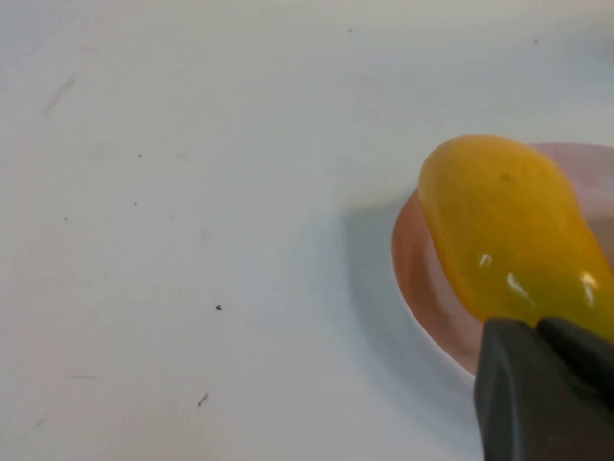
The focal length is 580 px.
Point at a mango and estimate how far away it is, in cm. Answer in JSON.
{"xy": [521, 254], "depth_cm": 21.5}
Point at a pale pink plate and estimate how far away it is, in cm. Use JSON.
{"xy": [451, 328], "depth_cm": 26.3}
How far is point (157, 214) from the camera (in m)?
0.337
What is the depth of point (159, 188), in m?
0.355
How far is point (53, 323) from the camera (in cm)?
28.0
